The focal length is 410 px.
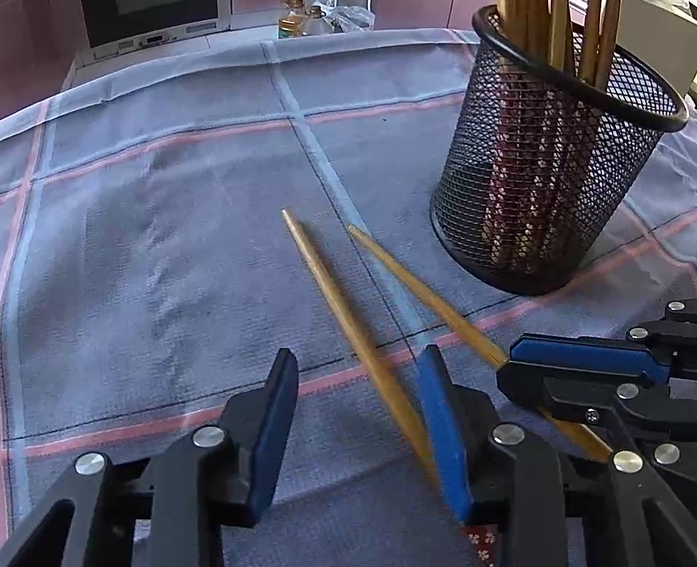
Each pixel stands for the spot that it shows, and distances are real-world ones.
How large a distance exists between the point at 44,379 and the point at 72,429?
2.4 cm

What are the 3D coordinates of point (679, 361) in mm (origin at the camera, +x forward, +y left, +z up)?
(105, -113, -29)

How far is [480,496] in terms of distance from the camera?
6.6 cm

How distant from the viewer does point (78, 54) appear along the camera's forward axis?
5.157ft

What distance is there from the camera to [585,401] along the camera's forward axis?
0.334ft

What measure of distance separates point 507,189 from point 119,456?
16.0 cm

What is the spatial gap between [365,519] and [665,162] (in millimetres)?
321

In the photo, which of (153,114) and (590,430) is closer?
(590,430)

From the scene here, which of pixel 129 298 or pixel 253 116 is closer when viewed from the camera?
pixel 129 298

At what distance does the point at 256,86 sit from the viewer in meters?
0.23

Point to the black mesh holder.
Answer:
(553, 184)

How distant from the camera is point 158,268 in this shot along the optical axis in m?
0.15

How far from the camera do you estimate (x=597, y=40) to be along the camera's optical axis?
0.407 feet

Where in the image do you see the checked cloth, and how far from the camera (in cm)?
(121, 224), 16.1 cm

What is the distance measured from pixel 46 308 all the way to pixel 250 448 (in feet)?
0.39

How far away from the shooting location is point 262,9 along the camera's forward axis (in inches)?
73.80

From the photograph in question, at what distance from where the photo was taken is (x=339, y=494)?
11.2cm

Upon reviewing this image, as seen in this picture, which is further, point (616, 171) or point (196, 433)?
point (616, 171)

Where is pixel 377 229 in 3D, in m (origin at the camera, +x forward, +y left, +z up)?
(0.175, -0.013, 0.023)
